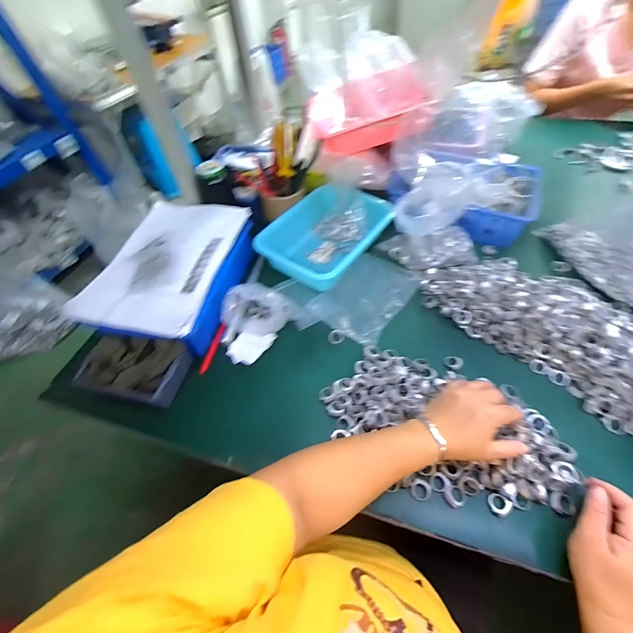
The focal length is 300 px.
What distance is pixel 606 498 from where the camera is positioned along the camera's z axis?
326 mm

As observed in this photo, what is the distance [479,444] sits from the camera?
339 mm

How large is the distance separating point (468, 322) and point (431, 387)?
0.494 ft

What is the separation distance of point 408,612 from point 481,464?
205mm

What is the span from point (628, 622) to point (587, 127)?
3.770 ft

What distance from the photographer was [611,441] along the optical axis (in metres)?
0.410

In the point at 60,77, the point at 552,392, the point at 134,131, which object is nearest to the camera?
the point at 552,392

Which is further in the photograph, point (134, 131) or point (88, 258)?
point (88, 258)

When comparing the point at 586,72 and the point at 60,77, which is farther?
the point at 60,77

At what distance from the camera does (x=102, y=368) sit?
0.484 m

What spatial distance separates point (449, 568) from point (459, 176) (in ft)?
2.210

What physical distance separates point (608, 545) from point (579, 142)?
3.320ft

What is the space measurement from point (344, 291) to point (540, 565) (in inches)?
18.36

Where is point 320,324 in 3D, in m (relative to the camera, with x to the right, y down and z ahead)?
(0.008, 0.015, 0.551)

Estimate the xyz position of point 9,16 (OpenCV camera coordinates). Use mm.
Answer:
(-1215, -1190, 1196)

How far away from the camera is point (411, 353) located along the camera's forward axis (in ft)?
1.815

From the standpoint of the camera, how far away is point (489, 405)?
1.208ft

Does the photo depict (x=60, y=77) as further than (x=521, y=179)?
Yes

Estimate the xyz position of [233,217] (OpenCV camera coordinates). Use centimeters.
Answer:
(-16.8, -20.0, 60.9)

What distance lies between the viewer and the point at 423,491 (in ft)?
1.270

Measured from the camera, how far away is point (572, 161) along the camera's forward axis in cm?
83.3

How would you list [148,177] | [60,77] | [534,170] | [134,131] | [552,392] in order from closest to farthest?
[552,392] < [534,170] < [60,77] < [134,131] < [148,177]

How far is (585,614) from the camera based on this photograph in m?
0.294
